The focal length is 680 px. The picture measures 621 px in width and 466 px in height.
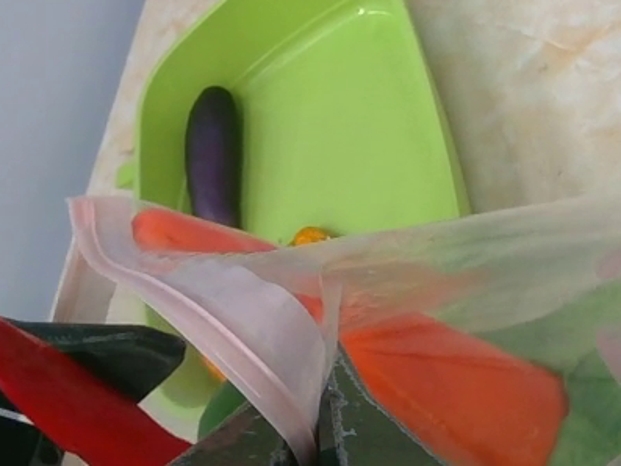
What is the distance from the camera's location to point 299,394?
0.352 feet

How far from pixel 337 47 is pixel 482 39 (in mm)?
143

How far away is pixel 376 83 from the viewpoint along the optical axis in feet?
1.831

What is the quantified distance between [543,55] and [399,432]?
431 millimetres

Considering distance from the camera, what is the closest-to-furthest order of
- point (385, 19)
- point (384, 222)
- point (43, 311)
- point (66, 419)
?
1. point (66, 419)
2. point (384, 222)
3. point (385, 19)
4. point (43, 311)

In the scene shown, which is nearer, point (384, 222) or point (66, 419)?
point (66, 419)

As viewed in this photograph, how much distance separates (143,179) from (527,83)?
32.9 centimetres

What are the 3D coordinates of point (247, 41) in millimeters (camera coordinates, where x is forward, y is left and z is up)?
(628, 56, 175)

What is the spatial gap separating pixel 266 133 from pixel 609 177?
316mm

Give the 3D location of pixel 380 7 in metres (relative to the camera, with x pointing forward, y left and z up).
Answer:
(0.576, -0.060, 0.190)

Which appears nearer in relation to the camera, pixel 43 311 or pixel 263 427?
pixel 263 427

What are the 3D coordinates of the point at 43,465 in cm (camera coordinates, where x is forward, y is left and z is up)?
(21.9, 8.7, -7.6)

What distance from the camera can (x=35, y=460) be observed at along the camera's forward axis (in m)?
0.218

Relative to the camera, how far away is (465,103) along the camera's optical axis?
499 millimetres

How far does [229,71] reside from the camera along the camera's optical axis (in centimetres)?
64.7

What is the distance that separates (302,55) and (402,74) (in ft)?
0.403

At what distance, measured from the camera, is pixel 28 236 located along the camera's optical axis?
2.709 feet

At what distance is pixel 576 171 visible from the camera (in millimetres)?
426

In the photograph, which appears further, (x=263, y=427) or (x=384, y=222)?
(x=384, y=222)

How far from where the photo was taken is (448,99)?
0.511 metres

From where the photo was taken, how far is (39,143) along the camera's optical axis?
2.725ft

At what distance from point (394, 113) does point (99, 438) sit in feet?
1.366

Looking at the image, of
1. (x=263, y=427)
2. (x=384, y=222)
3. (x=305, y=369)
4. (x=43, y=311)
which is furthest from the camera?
(x=43, y=311)
